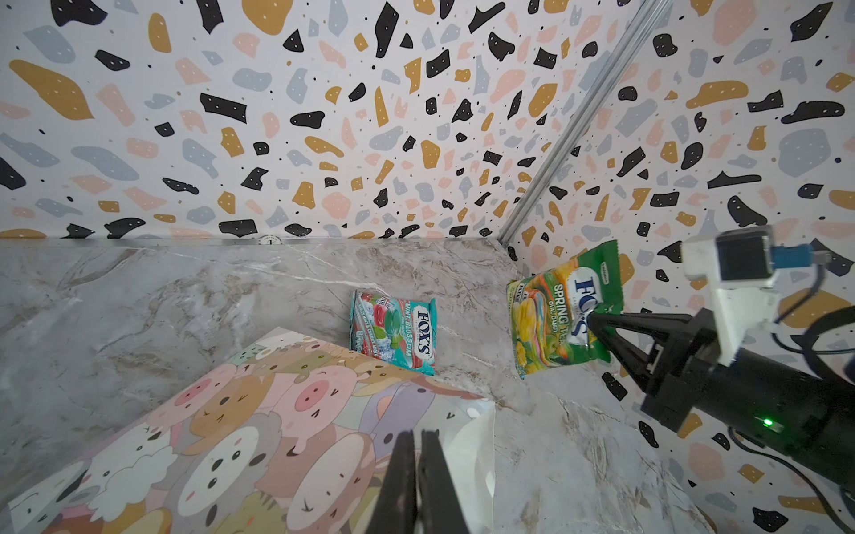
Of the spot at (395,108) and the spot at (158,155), the spot at (158,155) is lower.
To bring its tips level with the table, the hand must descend 316mm.
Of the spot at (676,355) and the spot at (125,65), the spot at (676,355) is higher.
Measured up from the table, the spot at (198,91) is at 209mm.
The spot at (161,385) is 0mm above the table.
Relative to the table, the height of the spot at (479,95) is 299mm.
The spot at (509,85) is 328mm above the table.
